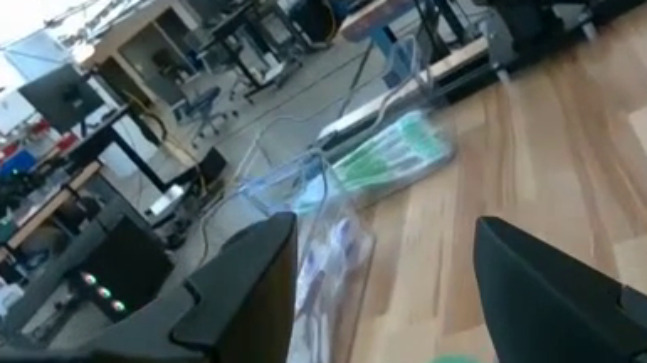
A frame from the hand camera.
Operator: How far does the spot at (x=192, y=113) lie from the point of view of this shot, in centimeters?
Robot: Approx. 565.5 centimeters.
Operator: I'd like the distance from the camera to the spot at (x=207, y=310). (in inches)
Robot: Approx. 2.7 inches.
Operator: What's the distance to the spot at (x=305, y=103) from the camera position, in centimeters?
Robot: Approx. 487.5 centimeters.
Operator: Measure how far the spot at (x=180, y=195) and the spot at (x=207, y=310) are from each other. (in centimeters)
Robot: Approx. 447.8 centimeters.
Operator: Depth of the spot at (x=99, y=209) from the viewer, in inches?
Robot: Approx. 147.8 inches.
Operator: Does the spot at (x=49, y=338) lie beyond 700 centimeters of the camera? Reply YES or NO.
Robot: NO.
